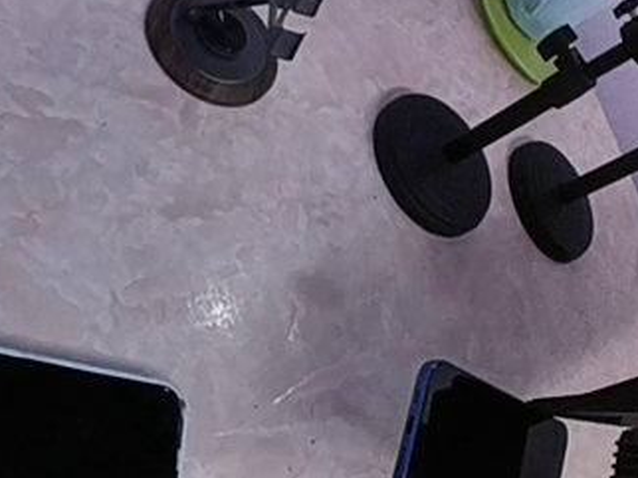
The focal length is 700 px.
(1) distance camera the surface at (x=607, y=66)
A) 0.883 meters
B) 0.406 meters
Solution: B
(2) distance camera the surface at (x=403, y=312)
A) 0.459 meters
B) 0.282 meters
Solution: A
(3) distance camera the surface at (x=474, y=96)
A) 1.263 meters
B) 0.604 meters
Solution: B
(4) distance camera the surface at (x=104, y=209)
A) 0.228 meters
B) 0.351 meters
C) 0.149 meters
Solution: B
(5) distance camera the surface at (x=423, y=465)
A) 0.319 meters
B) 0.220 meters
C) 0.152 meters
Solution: A
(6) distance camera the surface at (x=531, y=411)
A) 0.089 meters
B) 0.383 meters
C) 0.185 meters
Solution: B
